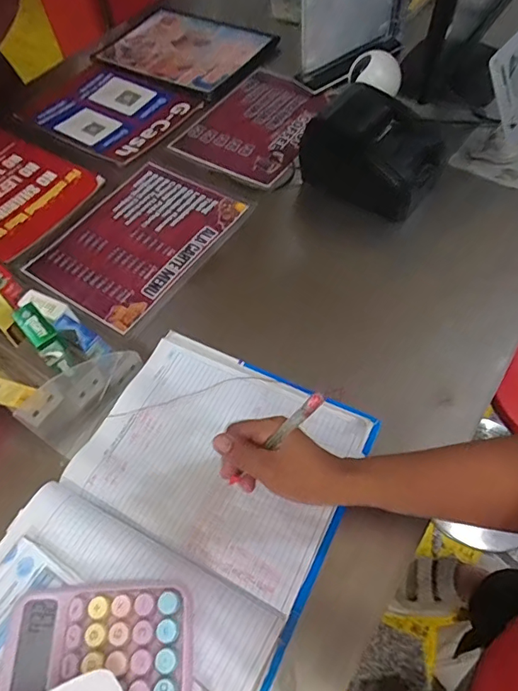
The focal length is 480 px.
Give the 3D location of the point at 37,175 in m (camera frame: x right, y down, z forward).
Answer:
(-0.380, -0.291, 0.818)

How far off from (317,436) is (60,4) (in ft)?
7.037

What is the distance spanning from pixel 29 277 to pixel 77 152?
29.2cm

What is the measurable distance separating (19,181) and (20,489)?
524 mm

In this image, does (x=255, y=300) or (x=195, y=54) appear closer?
(x=255, y=300)

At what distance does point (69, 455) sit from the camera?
0.535m

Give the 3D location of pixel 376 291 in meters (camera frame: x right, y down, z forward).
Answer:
(0.163, -0.075, 0.663)

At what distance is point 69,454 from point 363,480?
0.328 meters

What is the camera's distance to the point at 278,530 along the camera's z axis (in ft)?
1.502

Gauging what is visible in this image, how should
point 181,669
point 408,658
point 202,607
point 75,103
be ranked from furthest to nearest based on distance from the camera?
point 408,658 > point 75,103 > point 202,607 > point 181,669

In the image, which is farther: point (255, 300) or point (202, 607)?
point (255, 300)

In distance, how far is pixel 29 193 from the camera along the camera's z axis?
31.18 inches

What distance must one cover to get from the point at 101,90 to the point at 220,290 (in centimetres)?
59.4

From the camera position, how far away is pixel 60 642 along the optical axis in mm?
382

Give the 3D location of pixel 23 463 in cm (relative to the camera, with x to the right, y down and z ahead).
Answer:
(-29.3, 14.7, 59.4)

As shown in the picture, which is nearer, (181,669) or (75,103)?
(181,669)

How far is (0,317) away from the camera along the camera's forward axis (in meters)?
0.531

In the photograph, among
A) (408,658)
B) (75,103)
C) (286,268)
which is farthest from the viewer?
(408,658)

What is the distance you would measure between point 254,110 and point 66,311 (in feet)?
1.926

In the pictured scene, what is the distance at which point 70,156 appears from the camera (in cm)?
84.7

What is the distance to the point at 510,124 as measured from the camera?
66.7cm

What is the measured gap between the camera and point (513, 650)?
32.3cm

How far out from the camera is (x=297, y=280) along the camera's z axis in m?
0.666
